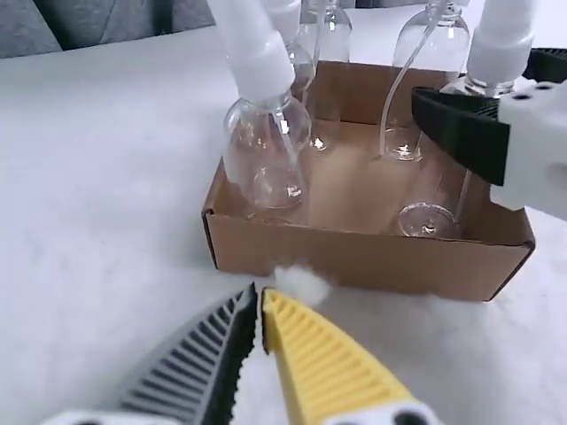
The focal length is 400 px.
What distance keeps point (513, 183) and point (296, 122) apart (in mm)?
88

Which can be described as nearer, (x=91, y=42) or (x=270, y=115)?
(x=270, y=115)

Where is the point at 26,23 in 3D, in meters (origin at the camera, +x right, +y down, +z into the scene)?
(-0.257, -0.188, 0.396)

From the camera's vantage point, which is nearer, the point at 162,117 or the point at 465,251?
the point at 465,251

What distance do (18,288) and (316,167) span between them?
0.651ft

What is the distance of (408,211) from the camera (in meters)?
0.26

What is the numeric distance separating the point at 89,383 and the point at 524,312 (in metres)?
0.22

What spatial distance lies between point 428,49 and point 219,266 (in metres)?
0.18

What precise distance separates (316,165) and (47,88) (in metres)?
0.26

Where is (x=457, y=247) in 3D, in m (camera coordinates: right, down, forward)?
(0.083, 0.017, 0.192)

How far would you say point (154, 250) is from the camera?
240mm

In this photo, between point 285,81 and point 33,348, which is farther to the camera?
point 33,348

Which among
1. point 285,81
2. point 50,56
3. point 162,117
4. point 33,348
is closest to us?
point 285,81

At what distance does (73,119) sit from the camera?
328mm

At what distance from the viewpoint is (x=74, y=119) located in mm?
327

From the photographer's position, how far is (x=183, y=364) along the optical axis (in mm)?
91

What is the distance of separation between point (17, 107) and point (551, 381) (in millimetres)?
420

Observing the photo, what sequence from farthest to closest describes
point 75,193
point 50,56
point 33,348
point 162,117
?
point 50,56, point 162,117, point 75,193, point 33,348

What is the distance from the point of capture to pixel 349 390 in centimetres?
8.8

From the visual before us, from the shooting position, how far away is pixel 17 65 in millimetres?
387

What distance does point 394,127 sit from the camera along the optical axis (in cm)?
29.4

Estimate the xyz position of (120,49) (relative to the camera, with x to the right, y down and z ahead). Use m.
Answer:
(-0.166, -0.165, 0.405)

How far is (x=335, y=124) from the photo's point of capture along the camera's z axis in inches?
11.96
